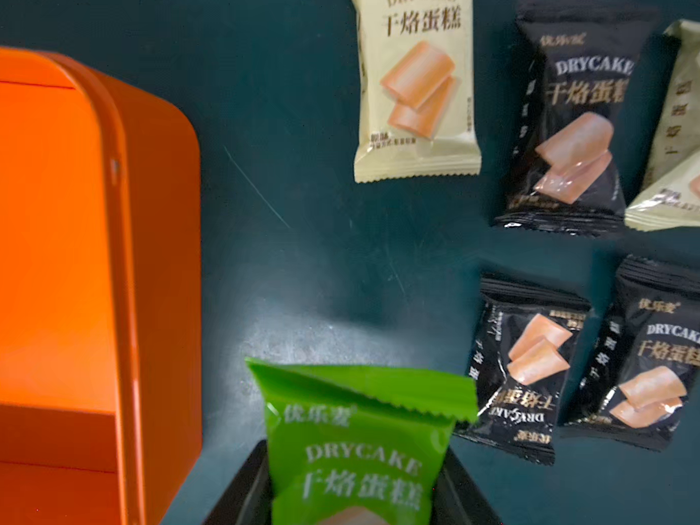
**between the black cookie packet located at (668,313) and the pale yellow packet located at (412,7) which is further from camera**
black cookie packet

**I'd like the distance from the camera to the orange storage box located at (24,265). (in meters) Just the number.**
0.169

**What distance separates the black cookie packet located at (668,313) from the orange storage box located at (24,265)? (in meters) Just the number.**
0.308

